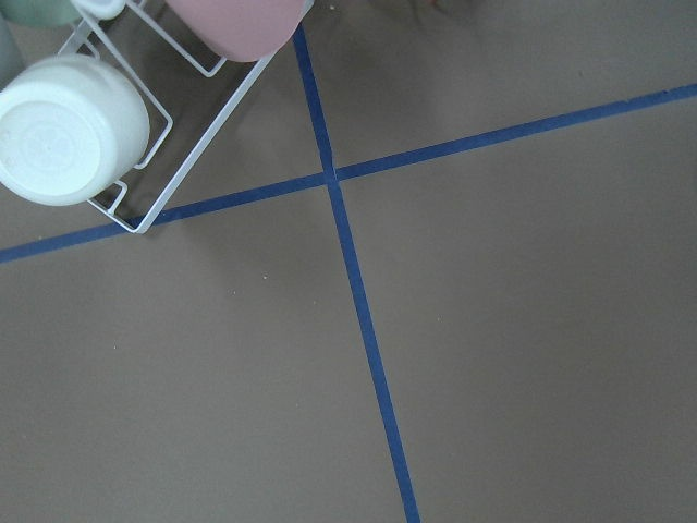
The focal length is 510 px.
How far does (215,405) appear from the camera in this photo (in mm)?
387

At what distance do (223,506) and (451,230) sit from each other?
273 mm

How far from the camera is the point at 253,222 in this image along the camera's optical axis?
389 mm

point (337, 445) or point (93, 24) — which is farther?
point (337, 445)

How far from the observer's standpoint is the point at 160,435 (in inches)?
15.23

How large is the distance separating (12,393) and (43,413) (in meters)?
0.028

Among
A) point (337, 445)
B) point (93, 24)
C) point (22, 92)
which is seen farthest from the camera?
point (337, 445)

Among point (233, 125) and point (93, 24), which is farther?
point (233, 125)

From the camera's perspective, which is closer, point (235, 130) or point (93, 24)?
point (93, 24)

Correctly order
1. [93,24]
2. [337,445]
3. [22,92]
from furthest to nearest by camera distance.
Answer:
1. [337,445]
2. [93,24]
3. [22,92]

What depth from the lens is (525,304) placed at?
1.267 ft

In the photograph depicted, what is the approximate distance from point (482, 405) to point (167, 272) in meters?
0.262

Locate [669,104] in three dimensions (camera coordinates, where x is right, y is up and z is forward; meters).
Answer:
(0.246, 0.124, 0.388)

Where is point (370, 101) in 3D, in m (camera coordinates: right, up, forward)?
(0.017, 0.125, 0.389)

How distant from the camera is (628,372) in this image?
385 mm

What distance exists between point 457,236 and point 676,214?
16.8cm

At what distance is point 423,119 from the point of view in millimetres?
389

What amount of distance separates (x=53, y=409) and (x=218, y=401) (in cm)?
12.7

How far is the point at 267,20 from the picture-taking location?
0.306 meters

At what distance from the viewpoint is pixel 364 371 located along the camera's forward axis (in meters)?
0.386

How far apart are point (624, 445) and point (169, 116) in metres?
0.428

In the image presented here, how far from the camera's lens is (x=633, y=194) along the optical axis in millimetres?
387

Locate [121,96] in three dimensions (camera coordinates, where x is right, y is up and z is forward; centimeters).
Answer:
(-11.7, 8.7, 26.0)
